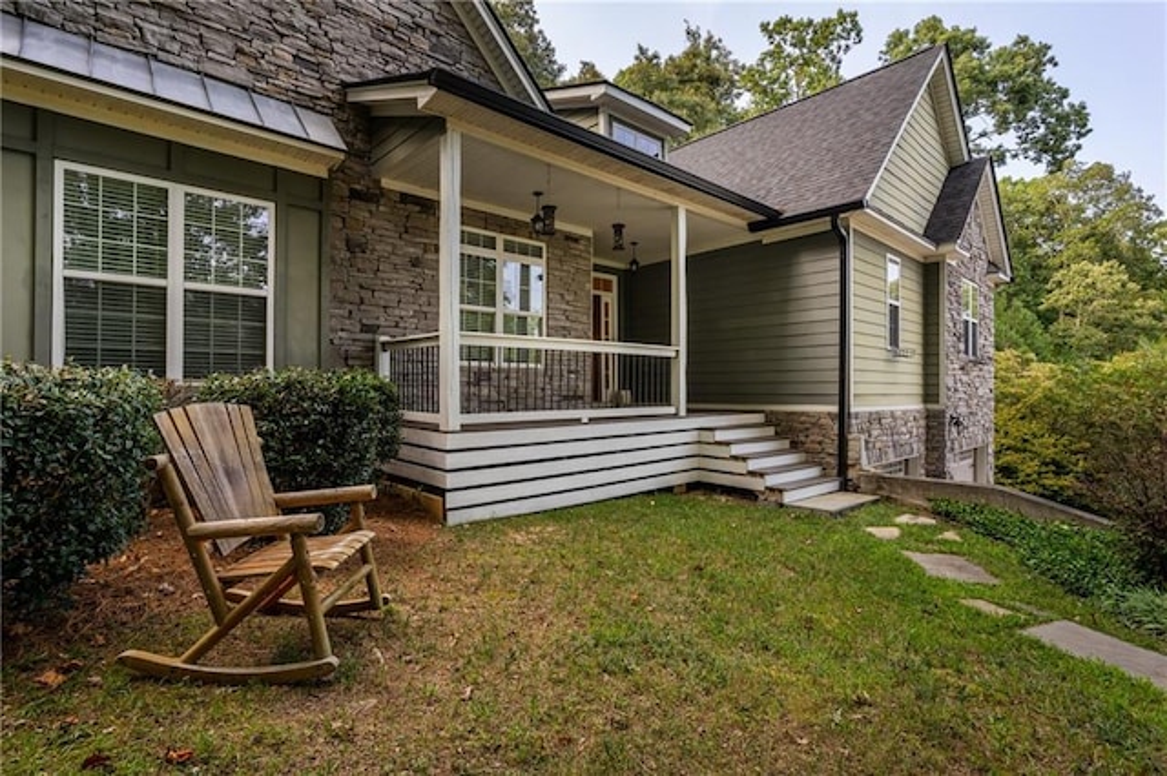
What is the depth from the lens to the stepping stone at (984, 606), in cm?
362.3
